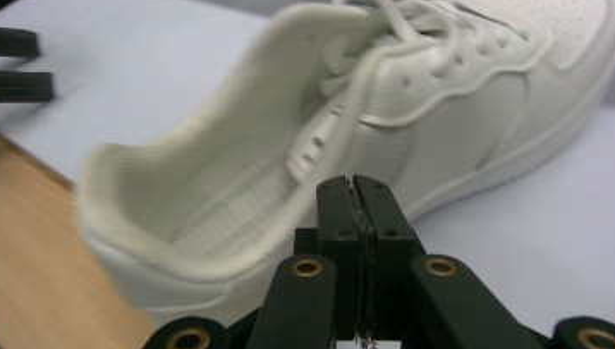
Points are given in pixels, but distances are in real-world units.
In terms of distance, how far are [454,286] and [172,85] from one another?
0.287 meters

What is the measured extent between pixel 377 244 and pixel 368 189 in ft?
0.087

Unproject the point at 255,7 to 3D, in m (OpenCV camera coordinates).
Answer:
(-0.047, -0.151, 0.345)

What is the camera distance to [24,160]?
300mm

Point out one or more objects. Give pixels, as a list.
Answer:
- sneaker (358, 119)

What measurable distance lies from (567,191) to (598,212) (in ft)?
0.053

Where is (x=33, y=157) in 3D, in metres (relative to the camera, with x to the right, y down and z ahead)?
(-0.207, -0.013, 0.285)

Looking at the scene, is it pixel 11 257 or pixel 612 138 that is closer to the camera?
pixel 612 138

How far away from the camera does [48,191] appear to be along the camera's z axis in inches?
10.84

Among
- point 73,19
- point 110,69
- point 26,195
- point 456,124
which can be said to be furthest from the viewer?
point 73,19

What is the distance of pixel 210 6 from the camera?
36.3 centimetres

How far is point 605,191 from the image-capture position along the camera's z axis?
181 millimetres

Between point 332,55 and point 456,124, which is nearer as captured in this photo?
point 456,124

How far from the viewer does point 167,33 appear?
34.8 centimetres

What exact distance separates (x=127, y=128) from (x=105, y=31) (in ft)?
0.504

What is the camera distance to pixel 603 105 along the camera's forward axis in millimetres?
210

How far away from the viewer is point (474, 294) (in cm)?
6.2

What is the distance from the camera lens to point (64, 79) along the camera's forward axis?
1.100ft
